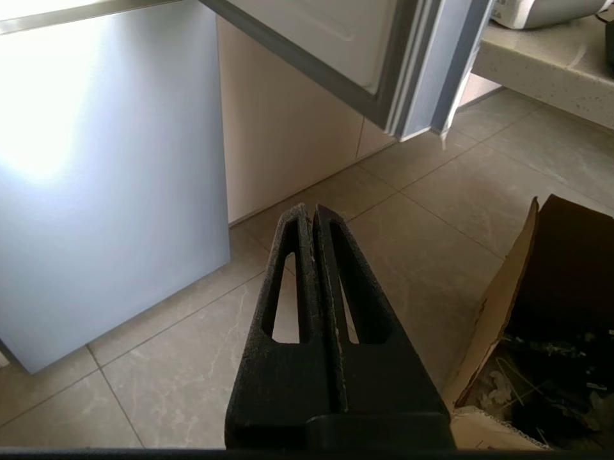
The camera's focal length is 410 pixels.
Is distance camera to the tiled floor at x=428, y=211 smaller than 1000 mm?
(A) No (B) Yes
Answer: A
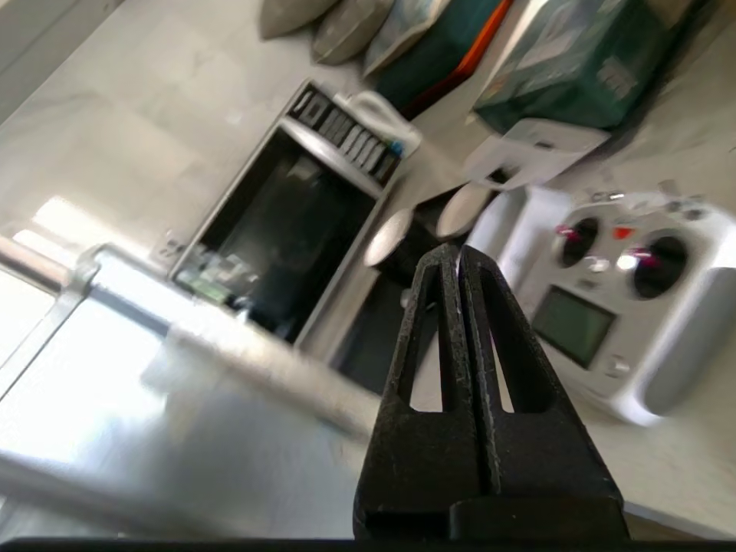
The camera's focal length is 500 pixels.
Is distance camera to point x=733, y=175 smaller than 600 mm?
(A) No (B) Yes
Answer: B
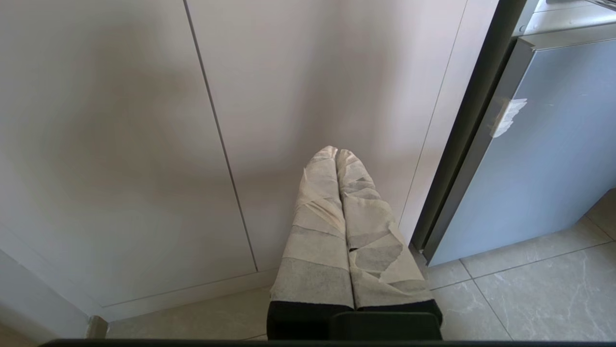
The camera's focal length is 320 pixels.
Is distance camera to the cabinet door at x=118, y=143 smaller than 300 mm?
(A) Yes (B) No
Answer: B
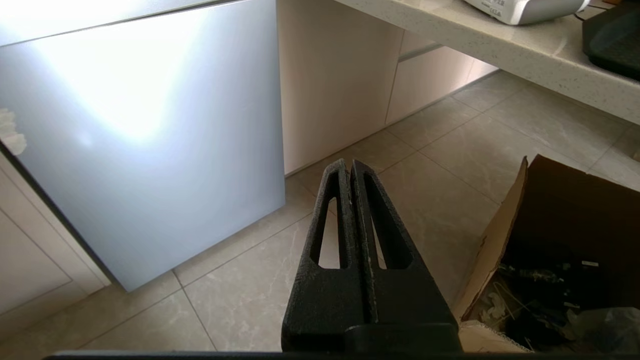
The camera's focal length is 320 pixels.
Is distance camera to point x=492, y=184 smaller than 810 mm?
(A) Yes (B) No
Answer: B
